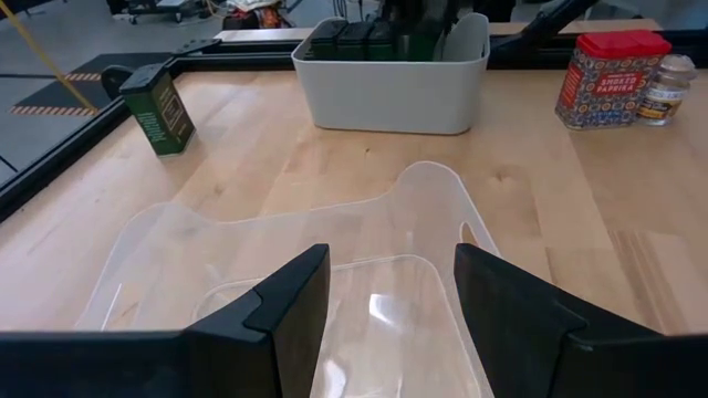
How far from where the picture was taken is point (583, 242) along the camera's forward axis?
264 mm

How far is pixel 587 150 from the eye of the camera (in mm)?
339

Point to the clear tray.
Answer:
(420, 210)

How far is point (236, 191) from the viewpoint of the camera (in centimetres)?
34.4

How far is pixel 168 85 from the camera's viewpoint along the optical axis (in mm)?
384

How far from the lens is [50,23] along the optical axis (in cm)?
399.0

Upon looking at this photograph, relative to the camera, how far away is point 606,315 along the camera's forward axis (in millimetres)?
63

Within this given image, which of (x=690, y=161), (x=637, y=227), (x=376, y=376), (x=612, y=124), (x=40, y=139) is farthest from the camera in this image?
(x=40, y=139)

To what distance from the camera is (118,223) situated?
32.6 cm

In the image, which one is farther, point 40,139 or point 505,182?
point 40,139

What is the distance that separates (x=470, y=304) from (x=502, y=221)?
0.699ft

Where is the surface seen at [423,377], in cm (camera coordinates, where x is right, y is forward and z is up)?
(3.9, 20.8, -10.2)

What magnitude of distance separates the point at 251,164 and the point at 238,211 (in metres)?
0.070

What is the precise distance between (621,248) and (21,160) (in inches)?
108.61

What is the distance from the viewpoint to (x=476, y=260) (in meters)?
0.091

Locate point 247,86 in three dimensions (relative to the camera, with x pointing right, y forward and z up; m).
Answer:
(-0.156, 0.510, 0.165)

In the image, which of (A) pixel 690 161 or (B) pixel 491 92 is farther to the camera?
(B) pixel 491 92

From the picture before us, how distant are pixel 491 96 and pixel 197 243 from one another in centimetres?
35.9
